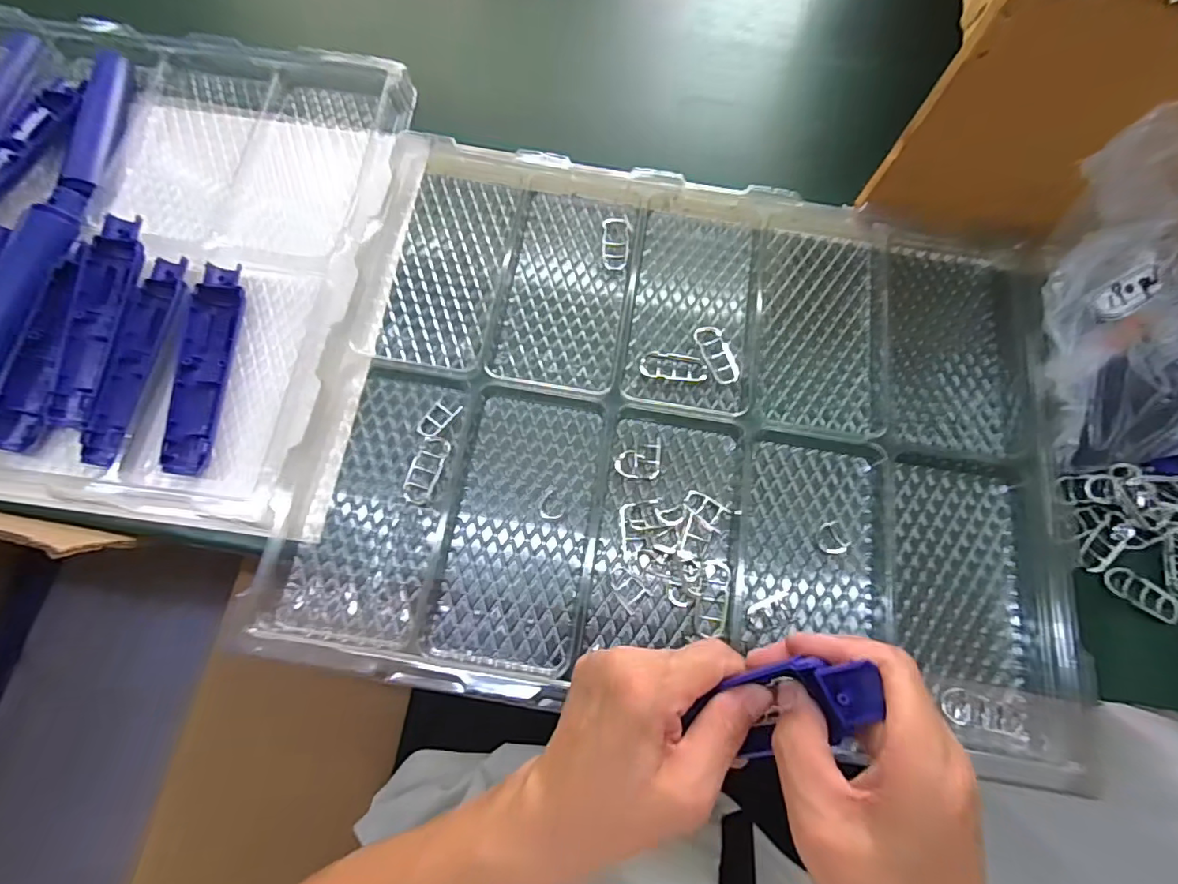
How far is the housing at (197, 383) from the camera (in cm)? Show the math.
Edges: (224, 269), (177, 476)
Physical span ≈ 16.1 cm
Span in pixels = √((224 − 177)² + (476 − 269)²) = 212 px
Focal length ≈ 530 px
Distance from the camera = focal length × physical span / span in pixels = 530 × 16.1 / 212 = 40.2 cm
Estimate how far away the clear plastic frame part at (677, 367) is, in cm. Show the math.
Edges: (638, 364), (708, 371)
Physical span ≈ 5.6 cm
Span in pixels = √((708 − 638)² + (371 − 364)²) = 70 px
Distance from the camera = focal length × physical span / span in pixels = 530 × 5.6 / 70 = 42.4 cm
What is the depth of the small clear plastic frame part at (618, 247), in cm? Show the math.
Edges: (617, 217), (615, 272)
Physical span ≈ 4.8 cm
Span in pixels = √((617 − 615)² + (272 − 217)²) = 55 px
Distance from the camera = focal length × physical span / span in pixels = 530 × 4.8 / 55 = 46.3 cm
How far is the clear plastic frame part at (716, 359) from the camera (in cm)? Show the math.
Edges: (703, 326), (733, 383)
Physical span ≈ 5.2 cm
Span in pixels = √((733 − 703)² + (383 − 326)²) = 64 px
Distance from the camera = focal length × physical span / span in pixels = 530 × 5.2 / 64 = 43.1 cm
